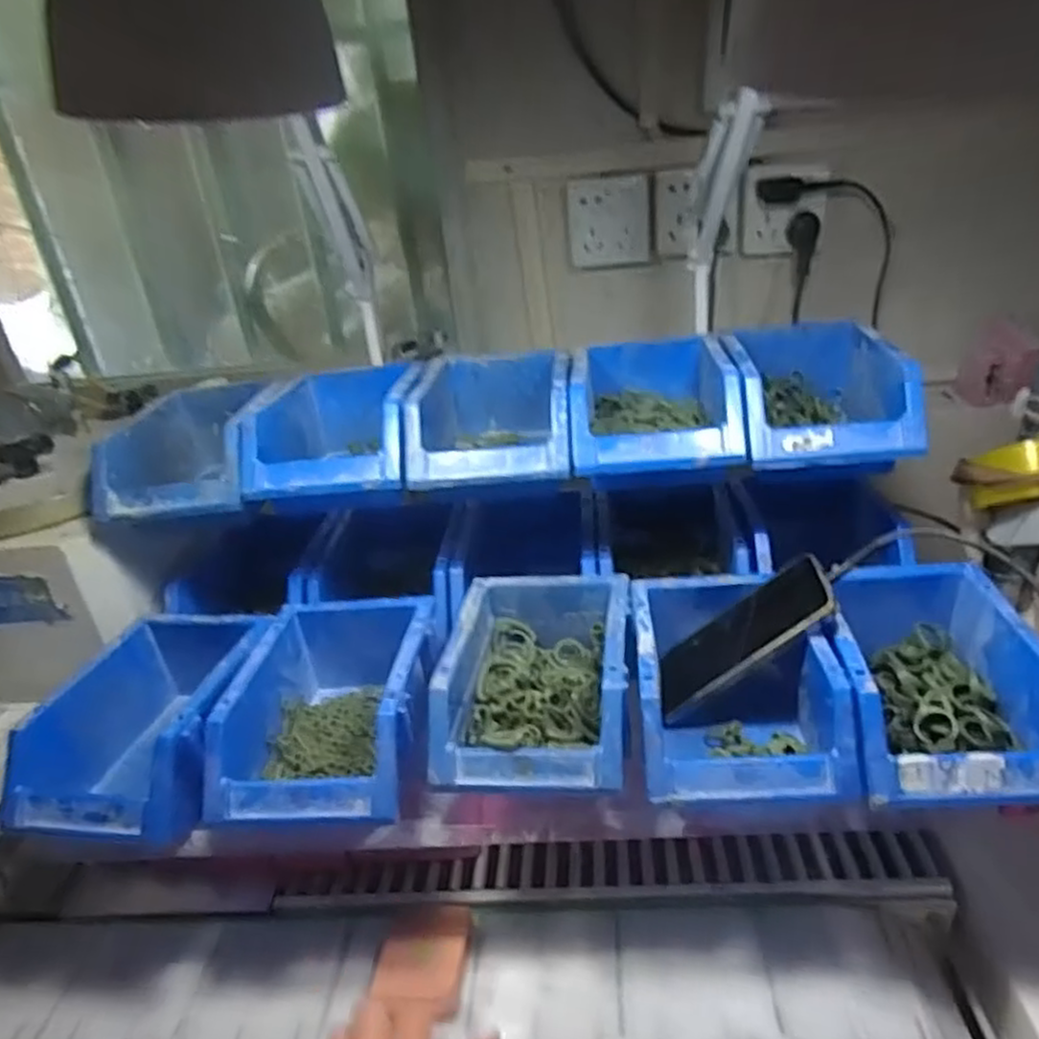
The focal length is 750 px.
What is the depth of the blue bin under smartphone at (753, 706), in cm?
50.5
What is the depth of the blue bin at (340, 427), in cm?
63.1
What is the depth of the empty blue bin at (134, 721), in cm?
53.6
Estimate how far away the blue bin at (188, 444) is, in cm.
64.5
